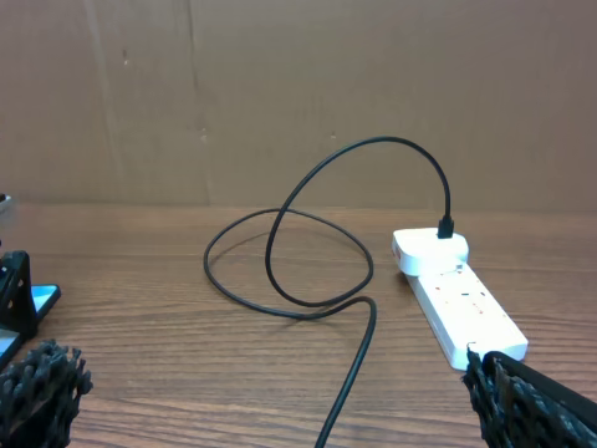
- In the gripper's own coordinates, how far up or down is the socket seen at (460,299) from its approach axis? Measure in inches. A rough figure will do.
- down by 6 in
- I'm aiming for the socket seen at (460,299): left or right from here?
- right
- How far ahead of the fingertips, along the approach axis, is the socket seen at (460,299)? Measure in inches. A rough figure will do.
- 9 in
